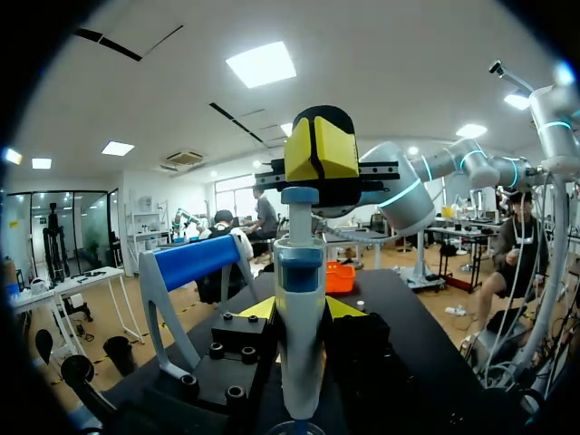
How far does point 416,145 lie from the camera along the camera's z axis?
3724 mm

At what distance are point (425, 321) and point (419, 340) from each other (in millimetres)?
92

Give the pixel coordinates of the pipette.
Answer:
(300, 344)

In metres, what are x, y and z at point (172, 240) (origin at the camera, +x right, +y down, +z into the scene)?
(-3.202, 0.347, 4.115)

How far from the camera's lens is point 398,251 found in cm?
430.9

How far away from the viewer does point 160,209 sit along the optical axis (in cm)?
401.9

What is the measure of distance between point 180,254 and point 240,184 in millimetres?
6131

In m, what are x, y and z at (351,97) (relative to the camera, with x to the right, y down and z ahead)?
(0.732, -1.823, 2.190)

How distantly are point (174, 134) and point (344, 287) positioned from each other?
3.385 m

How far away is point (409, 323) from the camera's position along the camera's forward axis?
0.410 metres

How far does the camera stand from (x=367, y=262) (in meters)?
3.611

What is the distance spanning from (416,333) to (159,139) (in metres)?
3.836

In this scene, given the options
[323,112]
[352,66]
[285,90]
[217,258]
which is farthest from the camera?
[285,90]

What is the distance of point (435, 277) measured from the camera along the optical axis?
203.6cm

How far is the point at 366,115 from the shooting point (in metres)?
2.736

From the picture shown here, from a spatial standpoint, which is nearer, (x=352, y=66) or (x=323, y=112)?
(x=323, y=112)

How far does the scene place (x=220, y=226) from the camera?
160.5cm
